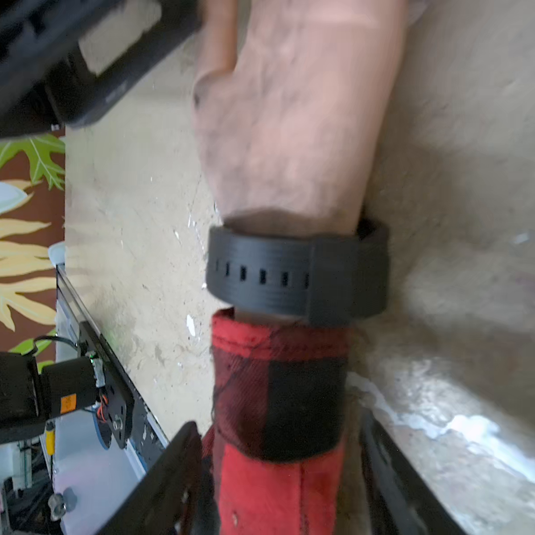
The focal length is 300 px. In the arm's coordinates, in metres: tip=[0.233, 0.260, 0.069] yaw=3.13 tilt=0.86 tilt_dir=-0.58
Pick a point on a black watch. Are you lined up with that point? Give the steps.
Black watch: at (297, 273)
Where the gripper would land, going straight down: (287, 433)
Offset right in the image ≈ 0.006 m
Offset up in the image ≈ 0.049 m
Image right, in the arm's axes = (cos(yaw), sin(yaw)) = (cos(3.13), sin(3.13)) = (-1.000, 0.012)
Image up, in the arm's axes = (-sin(yaw), cos(yaw)) = (-0.012, -1.000)
Move = offset right × image right + offset up × image up = 0.006 × (-1.000, 0.012) + 0.049 × (-0.012, -1.000) = (-0.007, -0.049) m
Goal = tip + move = (0.233, 0.260) + (-0.007, -0.049) = (0.226, 0.211) m
Distance to move = √((-0.007)² + (-0.049)²) = 0.049 m
Lined up (within 0.02 m)? 0.049 ≥ 0.02, so no
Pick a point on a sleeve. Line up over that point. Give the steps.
Sleeve: at (278, 371)
Where the gripper would land, going straight down: (287, 433)
Offset right in the image ≈ -0.003 m
Offset up in the image ≈ 0.019 m
Image right, in the arm's axes = (cos(yaw), sin(yaw)) = (cos(3.13), sin(3.13)) = (-1.000, 0.012)
Image up, in the arm's axes = (-sin(yaw), cos(yaw)) = (-0.012, -1.000)
Move = offset right × image right + offset up × image up = -0.003 × (-1.000, 0.012) + 0.019 × (-0.012, -1.000) = (0.003, -0.019) m
Goal = tip + move = (0.233, 0.260) + (0.003, -0.019) = (0.236, 0.241) m
Distance to move = √(0.003² + (-0.019)²) = 0.019 m
Lined up before moving (within 0.02 m)? 0.019 < 0.02, so yes
